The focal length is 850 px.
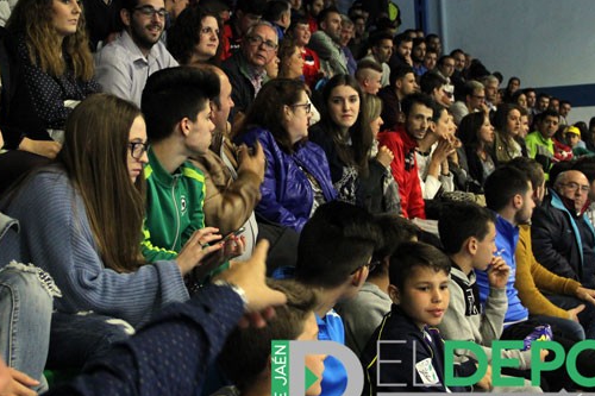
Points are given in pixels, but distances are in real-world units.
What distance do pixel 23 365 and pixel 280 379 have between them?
53cm

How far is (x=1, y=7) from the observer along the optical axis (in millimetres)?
4014

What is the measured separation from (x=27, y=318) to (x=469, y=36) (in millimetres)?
15328

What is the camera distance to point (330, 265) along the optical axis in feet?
8.98

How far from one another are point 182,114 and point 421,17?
11.8m

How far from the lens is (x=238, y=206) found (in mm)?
2942

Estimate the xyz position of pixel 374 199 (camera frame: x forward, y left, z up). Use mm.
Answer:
(4570, -412, -6)

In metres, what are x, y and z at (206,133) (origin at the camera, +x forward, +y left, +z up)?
(2.79, 0.30, 0.21)

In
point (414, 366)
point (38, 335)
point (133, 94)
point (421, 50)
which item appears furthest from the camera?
point (421, 50)

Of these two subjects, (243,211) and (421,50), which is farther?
(421,50)

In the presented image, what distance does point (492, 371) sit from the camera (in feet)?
10.5

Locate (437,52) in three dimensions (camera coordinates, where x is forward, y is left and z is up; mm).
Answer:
(10961, -1814, 1883)

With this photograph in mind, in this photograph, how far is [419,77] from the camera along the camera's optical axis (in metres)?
8.87

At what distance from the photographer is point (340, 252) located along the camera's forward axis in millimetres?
2754

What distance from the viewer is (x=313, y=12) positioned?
8.59 m

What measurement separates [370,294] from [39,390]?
1.54 meters

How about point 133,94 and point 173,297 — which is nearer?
point 173,297

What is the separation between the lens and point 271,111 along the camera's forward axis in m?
3.86

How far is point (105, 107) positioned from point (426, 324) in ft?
4.03

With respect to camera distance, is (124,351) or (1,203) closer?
(124,351)

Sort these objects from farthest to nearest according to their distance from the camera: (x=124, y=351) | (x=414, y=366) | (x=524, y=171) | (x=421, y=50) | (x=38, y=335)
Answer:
(x=421, y=50), (x=524, y=171), (x=414, y=366), (x=38, y=335), (x=124, y=351)

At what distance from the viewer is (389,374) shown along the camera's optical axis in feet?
8.51

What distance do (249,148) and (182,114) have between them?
97 cm
